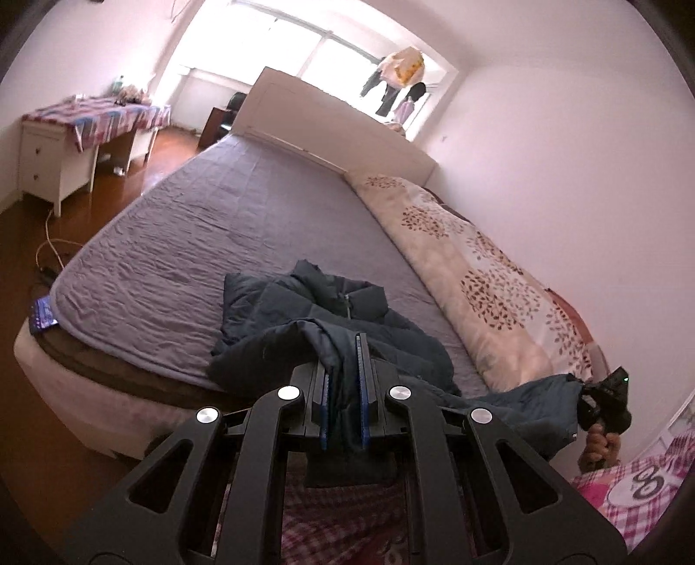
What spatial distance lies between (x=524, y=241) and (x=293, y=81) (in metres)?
2.04

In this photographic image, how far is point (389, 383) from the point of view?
0.281ft

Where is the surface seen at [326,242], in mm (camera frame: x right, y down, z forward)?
(-61, -125, 906)

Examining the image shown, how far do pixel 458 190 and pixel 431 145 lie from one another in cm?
82.8

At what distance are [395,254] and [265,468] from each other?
1220 millimetres

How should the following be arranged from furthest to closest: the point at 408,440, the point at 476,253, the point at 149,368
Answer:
the point at 476,253, the point at 149,368, the point at 408,440

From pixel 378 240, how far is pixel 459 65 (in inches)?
107.50

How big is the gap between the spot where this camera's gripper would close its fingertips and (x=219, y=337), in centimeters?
32.3

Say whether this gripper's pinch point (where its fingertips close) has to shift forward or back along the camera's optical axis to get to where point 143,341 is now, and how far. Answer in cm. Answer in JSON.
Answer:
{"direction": "forward", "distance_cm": 15.8}

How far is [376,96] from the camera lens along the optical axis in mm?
3055

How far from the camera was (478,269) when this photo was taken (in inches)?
44.19

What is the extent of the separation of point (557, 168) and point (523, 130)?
51.3cm

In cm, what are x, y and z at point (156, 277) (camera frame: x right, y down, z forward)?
(-34.1, -0.4, 39.5)

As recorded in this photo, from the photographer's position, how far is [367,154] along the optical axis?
6.989 feet

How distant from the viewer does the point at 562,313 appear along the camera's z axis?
88.8 centimetres

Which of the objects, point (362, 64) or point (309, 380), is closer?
point (309, 380)

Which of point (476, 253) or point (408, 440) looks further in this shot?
point (476, 253)

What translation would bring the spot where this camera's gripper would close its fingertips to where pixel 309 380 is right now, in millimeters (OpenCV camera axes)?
(-12, 1, -41)

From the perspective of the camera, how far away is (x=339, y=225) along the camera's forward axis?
3.660ft

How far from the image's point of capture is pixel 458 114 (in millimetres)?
2176

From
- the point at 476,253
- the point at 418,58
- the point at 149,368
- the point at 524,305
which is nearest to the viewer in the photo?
the point at 149,368

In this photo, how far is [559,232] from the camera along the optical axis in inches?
44.10

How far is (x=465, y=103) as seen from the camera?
2104 millimetres

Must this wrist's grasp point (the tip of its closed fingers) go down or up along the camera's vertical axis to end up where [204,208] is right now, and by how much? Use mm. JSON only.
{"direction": "up", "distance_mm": 235}

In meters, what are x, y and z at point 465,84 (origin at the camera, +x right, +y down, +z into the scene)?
(1.360, -2.168, 2.135)

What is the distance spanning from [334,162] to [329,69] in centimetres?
188.5

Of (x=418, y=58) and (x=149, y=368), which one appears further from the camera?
(x=418, y=58)
